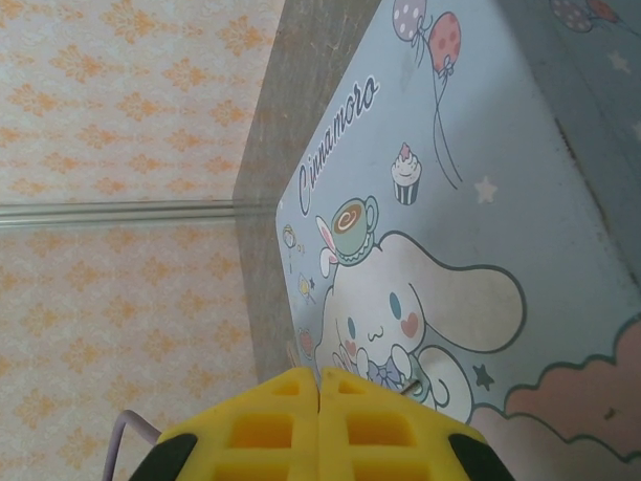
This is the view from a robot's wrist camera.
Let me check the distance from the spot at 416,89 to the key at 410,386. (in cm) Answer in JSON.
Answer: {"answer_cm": 8.6}
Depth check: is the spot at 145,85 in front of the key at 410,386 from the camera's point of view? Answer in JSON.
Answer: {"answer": false}
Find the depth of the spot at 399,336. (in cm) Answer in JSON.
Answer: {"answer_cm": 12.8}
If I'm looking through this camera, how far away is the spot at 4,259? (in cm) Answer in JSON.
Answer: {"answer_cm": 71.4}
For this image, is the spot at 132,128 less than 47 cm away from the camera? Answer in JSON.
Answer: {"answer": false}
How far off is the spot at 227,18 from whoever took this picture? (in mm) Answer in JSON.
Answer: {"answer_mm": 465}
